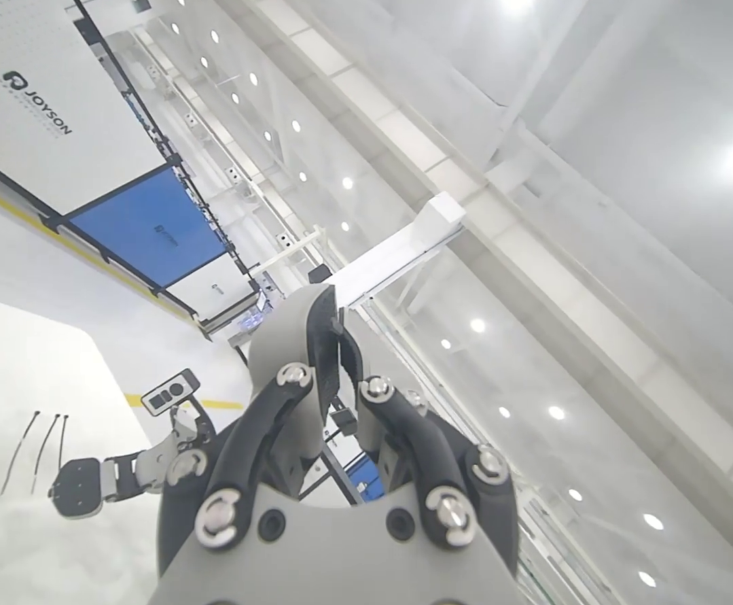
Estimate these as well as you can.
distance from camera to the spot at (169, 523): 0.2 ft.
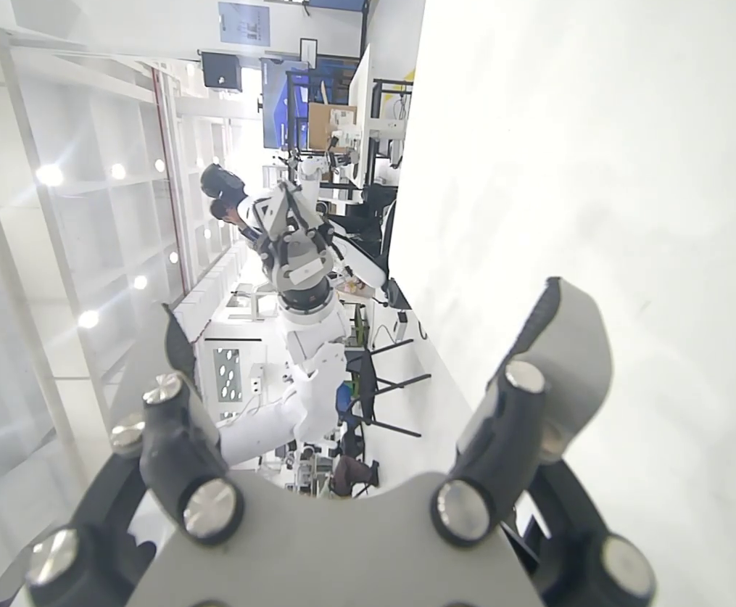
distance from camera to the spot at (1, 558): 9.9 ft.
